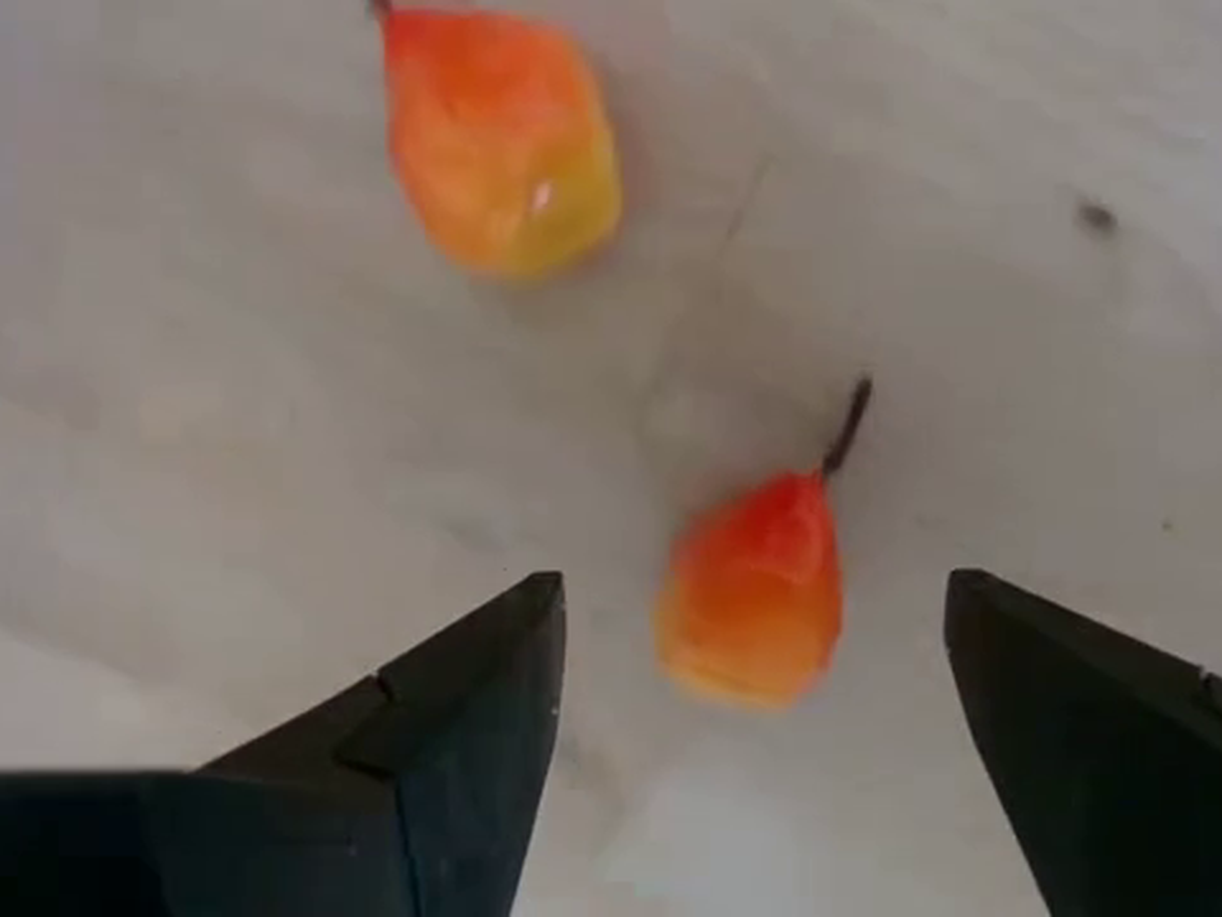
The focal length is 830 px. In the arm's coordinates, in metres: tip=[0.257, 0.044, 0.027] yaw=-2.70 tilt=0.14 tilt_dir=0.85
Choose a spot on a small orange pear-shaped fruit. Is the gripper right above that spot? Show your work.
Small orange pear-shaped fruit: pixel (754, 584)
Where the gripper would land: (756, 547)
Error right in the picture ≈ 0.000 m
Error up in the picture ≈ -0.004 m
Picture right, in the arm's axes = (cos(yaw), sin(yaw)) = (cos(-2.70), sin(-2.70)) = (-0.904, -0.427)
Picture up, in the arm's axes = (-sin(yaw), cos(yaw)) = (0.427, -0.904)
Move = error right × picture right + error up × picture up = 0.000 × (-0.904, -0.427) + (-0.004) × (0.427, -0.904) = (-0.002, 0.004) m
New position = tip + move = (0.257, 0.044) + (-0.002, 0.004) = (0.255, 0.048) m
Distance to move = √((-0.002)² + 0.004²) = 0.004 m
Lined up (within 0.02 m)? 0.004 < 0.02, so yes
